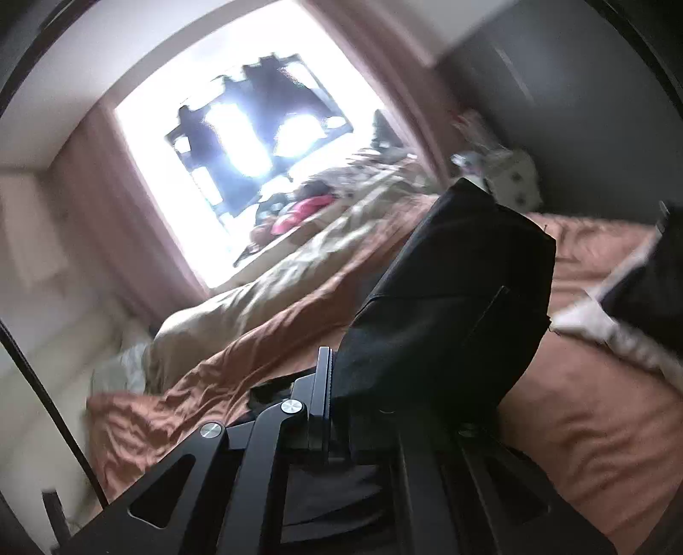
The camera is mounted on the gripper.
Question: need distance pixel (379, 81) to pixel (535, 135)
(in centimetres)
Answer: 95.0

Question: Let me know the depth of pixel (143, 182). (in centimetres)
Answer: 120.7

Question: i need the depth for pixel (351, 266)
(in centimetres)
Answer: 72.8

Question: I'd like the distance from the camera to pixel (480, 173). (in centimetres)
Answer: 108.1

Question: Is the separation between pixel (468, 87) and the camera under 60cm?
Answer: no

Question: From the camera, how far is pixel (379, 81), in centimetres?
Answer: 119.3

